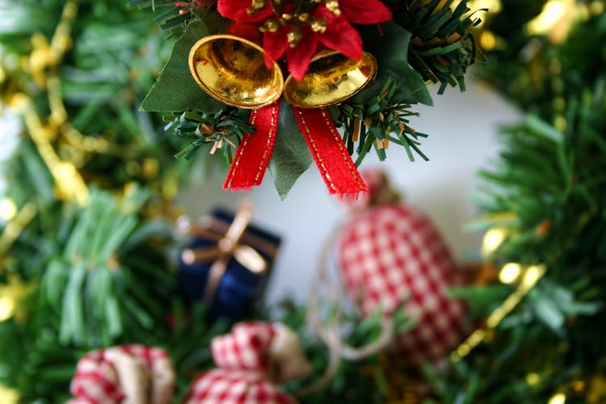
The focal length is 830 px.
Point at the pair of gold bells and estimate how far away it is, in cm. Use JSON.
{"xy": [265, 85], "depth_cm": 21.3}
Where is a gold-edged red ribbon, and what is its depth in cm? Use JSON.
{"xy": [315, 140], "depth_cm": 21.8}
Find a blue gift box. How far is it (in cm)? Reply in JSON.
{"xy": [234, 273], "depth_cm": 32.1}
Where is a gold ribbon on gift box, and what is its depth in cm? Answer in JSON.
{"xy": [225, 246], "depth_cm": 32.4}
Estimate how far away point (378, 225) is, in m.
0.324
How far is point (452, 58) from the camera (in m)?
0.210
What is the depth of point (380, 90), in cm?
21.1
